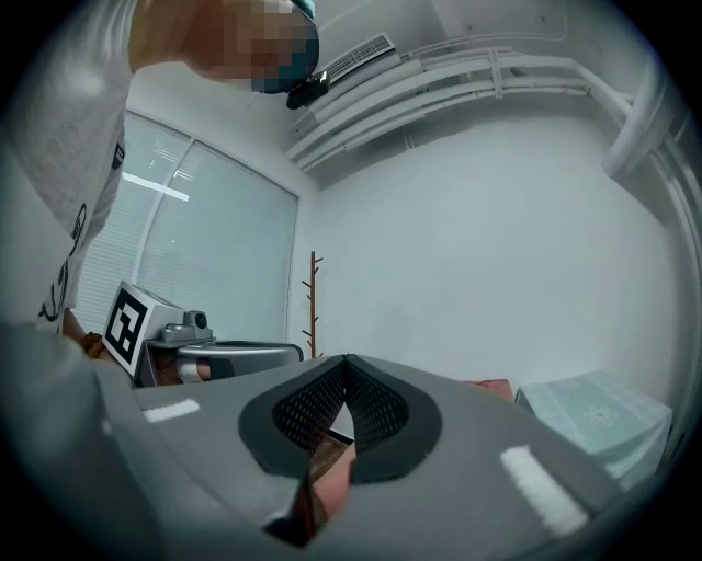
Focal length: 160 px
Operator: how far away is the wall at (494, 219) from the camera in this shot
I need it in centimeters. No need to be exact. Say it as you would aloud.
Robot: Eighty-five centimetres.
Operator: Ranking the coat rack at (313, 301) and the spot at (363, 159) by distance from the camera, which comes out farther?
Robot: The spot at (363, 159).
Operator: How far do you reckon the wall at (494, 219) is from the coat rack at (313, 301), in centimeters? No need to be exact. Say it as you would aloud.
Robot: One hundred forty-nine centimetres.
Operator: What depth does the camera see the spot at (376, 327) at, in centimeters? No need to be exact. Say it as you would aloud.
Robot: One hundred twenty-one centimetres.
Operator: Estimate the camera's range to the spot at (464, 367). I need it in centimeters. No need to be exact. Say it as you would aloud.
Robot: Eighty-three centimetres.
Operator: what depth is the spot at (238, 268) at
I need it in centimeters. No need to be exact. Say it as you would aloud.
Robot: One hundred thirteen centimetres.
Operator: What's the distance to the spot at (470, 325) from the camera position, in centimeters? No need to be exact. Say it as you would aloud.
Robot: Eighty-six centimetres.
